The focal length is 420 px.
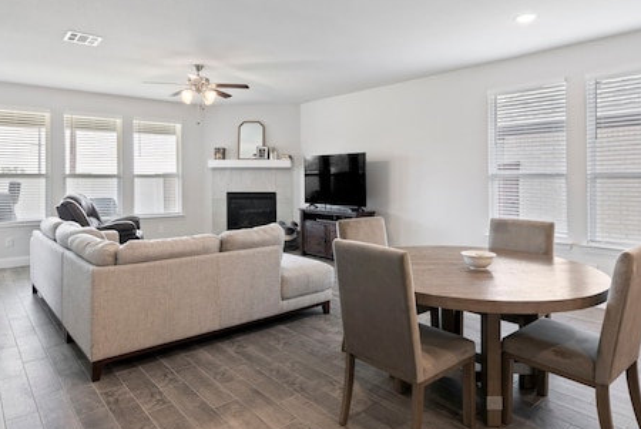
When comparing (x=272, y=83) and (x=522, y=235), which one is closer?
(x=522, y=235)

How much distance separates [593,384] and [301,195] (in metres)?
5.86

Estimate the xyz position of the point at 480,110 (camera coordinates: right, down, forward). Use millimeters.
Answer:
(1860, -1219, 4858)

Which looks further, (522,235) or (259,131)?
(259,131)

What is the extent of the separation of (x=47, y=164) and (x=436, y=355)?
6.14 metres

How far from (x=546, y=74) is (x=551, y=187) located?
3.82ft

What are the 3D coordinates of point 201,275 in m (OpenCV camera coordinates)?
(-0.87, 0.44, 3.11)

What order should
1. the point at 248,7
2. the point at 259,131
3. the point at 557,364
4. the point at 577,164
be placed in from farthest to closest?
1. the point at 259,131
2. the point at 577,164
3. the point at 248,7
4. the point at 557,364

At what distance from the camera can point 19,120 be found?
5.73 metres

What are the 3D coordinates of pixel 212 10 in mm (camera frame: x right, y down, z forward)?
(-847, -1605, 3179)

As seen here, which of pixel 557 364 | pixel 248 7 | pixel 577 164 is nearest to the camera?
pixel 557 364

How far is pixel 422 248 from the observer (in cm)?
312

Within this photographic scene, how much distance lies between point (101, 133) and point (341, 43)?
4394 millimetres

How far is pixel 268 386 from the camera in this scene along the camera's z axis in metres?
2.65

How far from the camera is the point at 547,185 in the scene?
4.44 meters

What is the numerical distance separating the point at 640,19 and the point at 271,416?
4.10m

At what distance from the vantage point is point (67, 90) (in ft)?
19.8

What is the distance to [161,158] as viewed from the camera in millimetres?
7123

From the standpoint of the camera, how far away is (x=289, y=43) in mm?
4001

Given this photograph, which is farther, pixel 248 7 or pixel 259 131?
pixel 259 131

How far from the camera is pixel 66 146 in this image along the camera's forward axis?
241 inches

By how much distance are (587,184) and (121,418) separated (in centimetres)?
429

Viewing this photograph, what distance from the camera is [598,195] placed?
4.08 m
